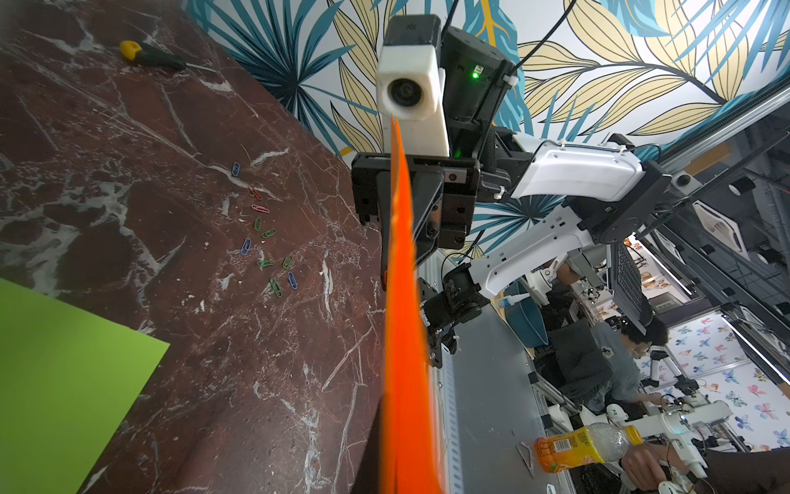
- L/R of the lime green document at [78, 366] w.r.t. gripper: left
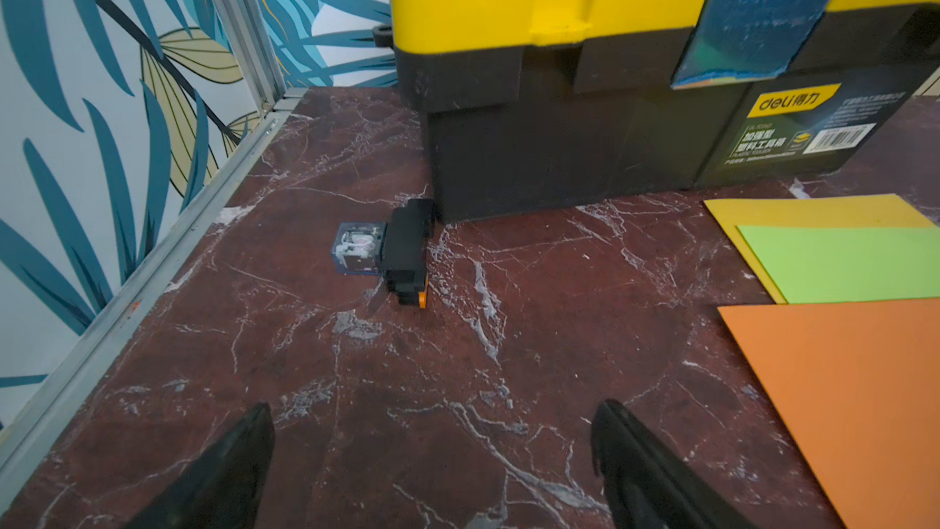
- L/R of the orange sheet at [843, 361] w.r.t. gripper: right
